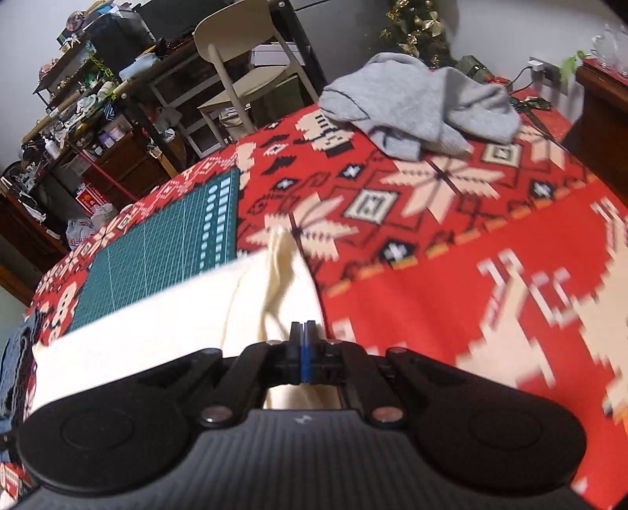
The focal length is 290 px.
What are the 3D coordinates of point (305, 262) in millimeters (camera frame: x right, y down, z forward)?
(3, 2, 208)

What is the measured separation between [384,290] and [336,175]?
13.1 cm

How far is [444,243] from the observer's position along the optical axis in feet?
0.555

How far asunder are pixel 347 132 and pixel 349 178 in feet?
0.286

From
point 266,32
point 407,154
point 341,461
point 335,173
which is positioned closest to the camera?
point 341,461

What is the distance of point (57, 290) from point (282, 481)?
0.613m

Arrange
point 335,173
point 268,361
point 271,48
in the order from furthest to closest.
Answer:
point 271,48
point 335,173
point 268,361

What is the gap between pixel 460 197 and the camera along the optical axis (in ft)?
0.604

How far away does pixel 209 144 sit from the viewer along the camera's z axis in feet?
5.823

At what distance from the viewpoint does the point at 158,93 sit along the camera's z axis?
1452 millimetres

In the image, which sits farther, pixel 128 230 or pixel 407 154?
pixel 128 230

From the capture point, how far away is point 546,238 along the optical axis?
136 millimetres

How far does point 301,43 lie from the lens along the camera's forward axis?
1179 mm

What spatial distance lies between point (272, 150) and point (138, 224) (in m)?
0.233

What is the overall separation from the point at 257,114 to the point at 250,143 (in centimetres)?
122.7

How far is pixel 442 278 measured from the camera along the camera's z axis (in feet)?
0.512

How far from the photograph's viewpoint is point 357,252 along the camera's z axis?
0.194 metres

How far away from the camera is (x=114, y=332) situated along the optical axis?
0.768ft

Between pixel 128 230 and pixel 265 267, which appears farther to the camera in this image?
pixel 128 230

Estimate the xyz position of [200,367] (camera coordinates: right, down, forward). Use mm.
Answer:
(-29, 30, 75)

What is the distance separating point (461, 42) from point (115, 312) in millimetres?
1488

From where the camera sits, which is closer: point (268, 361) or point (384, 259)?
point (268, 361)

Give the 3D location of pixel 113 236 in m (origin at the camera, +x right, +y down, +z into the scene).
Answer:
(-0.327, -0.039, 0.427)
